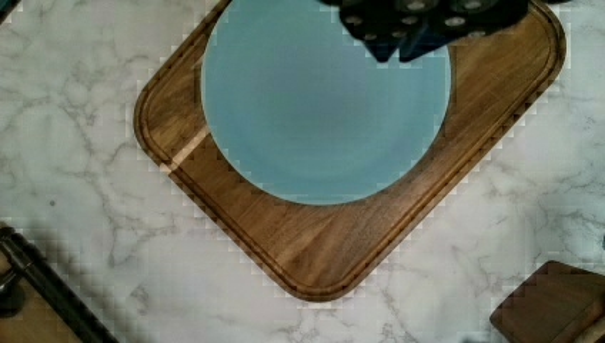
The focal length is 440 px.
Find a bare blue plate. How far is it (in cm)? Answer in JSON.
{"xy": [324, 117], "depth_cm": 46.1}
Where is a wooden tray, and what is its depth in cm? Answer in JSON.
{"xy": [316, 246], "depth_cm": 46.0}
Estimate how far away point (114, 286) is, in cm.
49.4
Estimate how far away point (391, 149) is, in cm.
44.3
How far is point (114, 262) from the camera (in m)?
0.496
